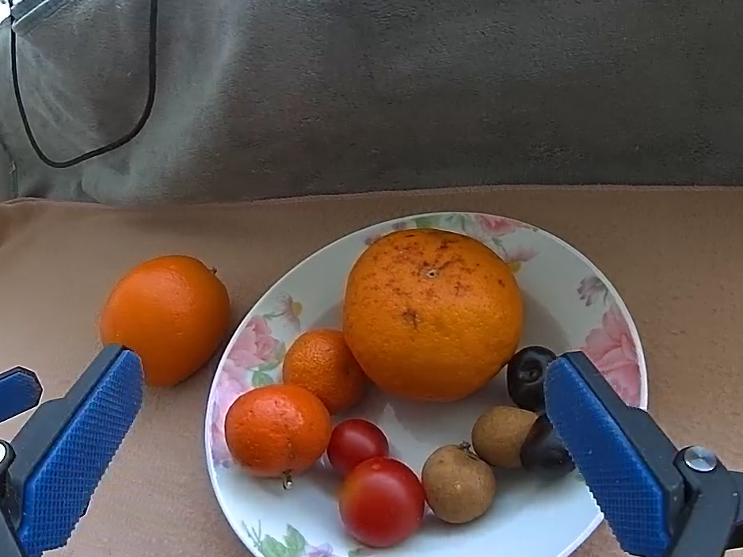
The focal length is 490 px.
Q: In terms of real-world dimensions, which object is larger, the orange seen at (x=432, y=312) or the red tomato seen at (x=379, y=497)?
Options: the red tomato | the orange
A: the orange
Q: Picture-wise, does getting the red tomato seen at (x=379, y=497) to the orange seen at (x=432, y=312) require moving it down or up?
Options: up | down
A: up
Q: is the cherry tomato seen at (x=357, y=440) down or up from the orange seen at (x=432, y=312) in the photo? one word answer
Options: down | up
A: down
